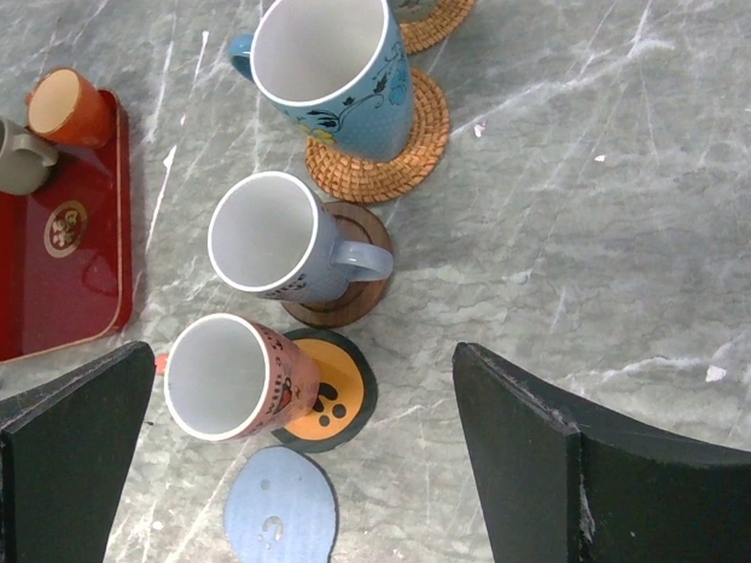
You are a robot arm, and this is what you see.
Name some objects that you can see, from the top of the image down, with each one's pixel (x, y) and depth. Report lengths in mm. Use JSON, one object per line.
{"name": "blue floral mug", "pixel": [338, 70], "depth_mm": 328}
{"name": "orange cup", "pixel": [64, 108], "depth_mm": 444}
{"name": "brown wooden coaster", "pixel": [341, 175], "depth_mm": 377}
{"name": "brown wooden coaster", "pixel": [355, 222], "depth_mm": 363}
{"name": "light blue mug", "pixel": [269, 237], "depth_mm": 320}
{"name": "orange patterned mug", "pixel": [227, 376], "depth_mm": 318}
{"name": "black and orange coaster", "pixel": [348, 394], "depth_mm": 342}

